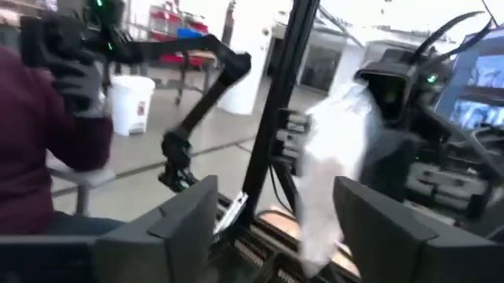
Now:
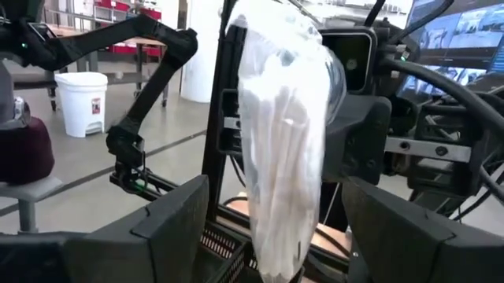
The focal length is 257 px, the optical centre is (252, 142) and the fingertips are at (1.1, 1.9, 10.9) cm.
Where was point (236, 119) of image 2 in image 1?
[287, 133]
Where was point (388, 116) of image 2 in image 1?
[414, 151]
